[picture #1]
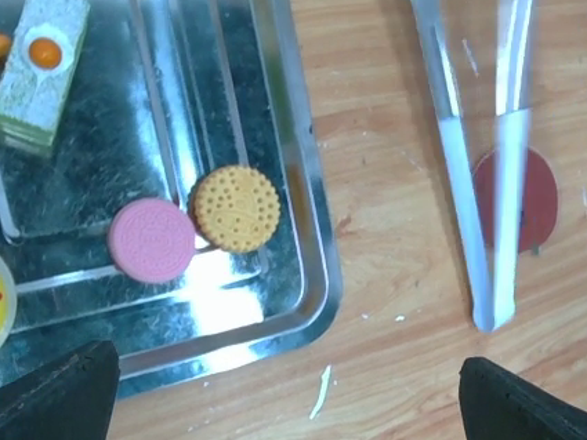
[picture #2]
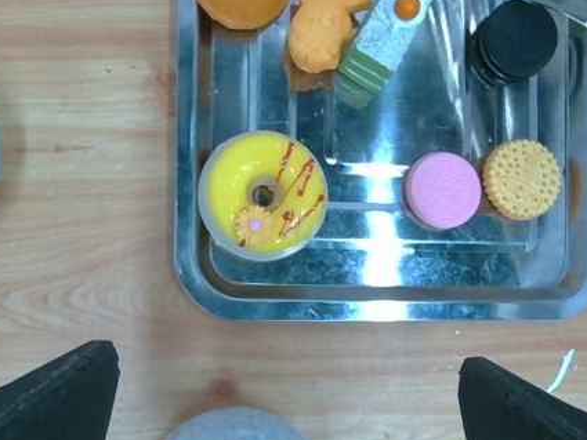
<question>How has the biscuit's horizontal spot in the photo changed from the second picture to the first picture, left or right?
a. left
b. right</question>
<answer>a</answer>
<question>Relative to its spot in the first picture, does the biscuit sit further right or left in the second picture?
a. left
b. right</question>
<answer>b</answer>
